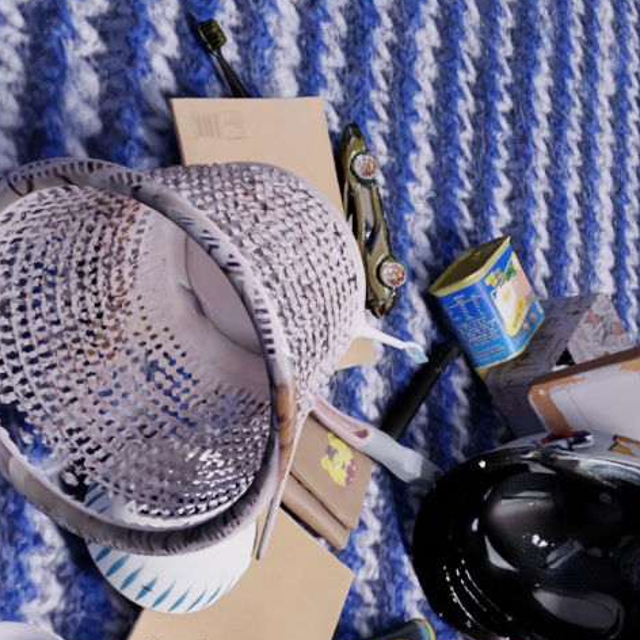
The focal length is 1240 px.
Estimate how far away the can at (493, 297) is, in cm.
110.2
